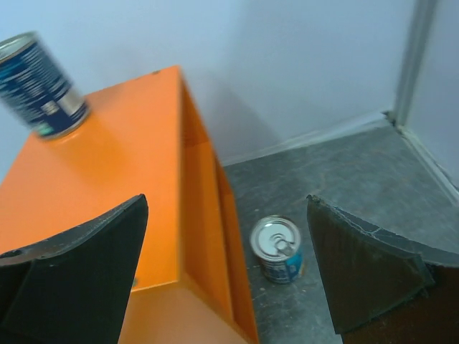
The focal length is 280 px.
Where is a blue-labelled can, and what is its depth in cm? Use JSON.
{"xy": [36, 89], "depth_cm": 33.4}
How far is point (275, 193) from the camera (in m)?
0.654
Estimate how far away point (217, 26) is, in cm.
51.7
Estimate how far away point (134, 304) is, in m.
0.213
